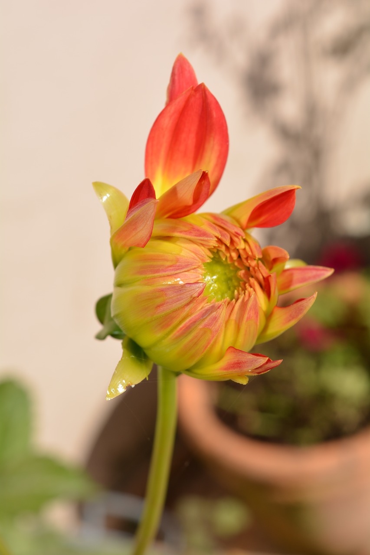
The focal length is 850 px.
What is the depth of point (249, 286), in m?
0.177
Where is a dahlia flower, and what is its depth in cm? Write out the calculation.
Location: (197, 254)
Opposite edges: (180, 54), (205, 379)
Size in pixels = √((205 − 180)² + (379 − 54)²) = 326 px
Physical size ≈ 6.7 cm
Depth = focal length × physical size / size in pixels = 850 × 6.7 / 326 = 17.5 cm
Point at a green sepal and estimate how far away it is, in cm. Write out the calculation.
Location: (129, 368)
Opposite edges: (109, 400), (140, 347)
Size in pixels = √((140 − 109)² + (400 − 347)²) = 61 px
Physical size ≈ 1.2 cm
Depth = focal length × physical size / size in pixels = 850 × 1.2 / 61 = 16.7 cm
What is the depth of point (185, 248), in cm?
17.9
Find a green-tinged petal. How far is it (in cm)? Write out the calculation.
Location: (234, 366)
Opposite edges: (184, 373), (281, 360)
Size in pixels = √((281 − 184)² + (373 − 360)²) = 98 px
Physical size ≈ 1.9 cm
Depth = focal length × physical size / size in pixels = 850 × 1.9 / 98 = 16.5 cm
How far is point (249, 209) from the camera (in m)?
0.182
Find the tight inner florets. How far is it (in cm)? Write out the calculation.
Location: (221, 279)
Opposite edges: (214, 254), (230, 300)
Size in pixels = √((230 − 214)² + (300 − 254)²) = 49 px
Physical size ≈ 1.1 cm
Depth = focal length × physical size / size in pixels = 850 × 1.1 / 49 = 19.1 cm
